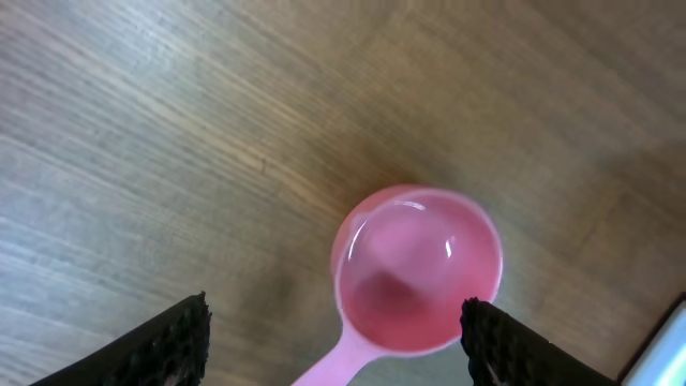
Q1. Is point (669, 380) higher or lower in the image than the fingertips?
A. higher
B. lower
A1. B

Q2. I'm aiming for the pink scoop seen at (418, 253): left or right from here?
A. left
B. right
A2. B

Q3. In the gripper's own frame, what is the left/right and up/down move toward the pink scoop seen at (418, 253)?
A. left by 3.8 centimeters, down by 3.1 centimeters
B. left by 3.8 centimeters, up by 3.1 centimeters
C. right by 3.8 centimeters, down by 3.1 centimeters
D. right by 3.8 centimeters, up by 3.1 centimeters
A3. C

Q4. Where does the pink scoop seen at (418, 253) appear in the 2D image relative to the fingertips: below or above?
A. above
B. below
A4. A

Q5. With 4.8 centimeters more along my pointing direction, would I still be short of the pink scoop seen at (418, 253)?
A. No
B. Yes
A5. B

